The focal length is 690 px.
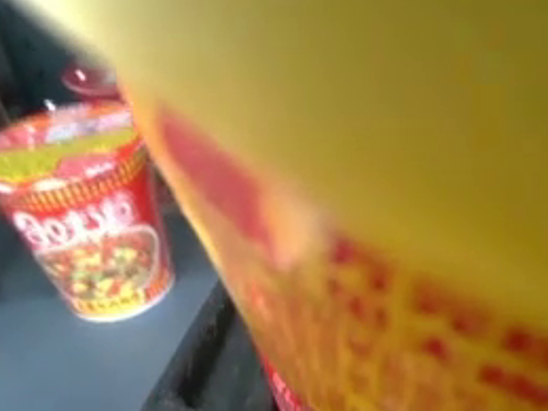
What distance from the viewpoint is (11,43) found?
53.6 cm

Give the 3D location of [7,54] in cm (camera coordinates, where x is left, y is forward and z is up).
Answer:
(18.3, 53.8, 10.6)

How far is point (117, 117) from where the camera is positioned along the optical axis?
0.42 meters

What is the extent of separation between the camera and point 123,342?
416 mm

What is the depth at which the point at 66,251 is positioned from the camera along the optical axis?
0.40m

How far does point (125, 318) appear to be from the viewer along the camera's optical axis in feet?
1.42

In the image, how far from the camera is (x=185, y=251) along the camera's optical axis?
47.6 cm

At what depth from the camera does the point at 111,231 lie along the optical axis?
0.40m

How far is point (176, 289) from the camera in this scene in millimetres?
447

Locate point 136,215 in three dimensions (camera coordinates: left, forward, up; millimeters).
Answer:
(72, 400, -6)

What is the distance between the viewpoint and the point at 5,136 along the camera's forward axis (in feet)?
1.38
